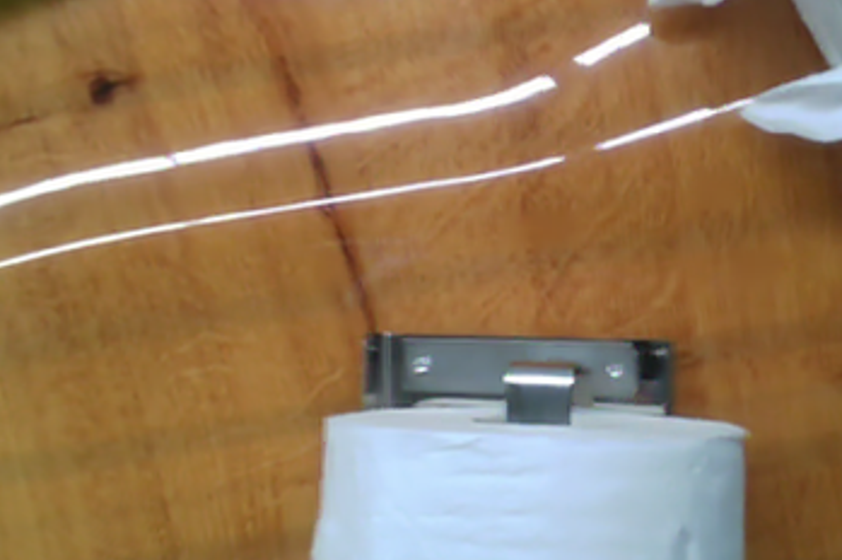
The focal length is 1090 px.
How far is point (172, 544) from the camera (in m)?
0.36
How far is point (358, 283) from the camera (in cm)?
36.8
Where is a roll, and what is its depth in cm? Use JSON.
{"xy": [524, 541], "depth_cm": 24.7}
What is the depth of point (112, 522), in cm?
36.5
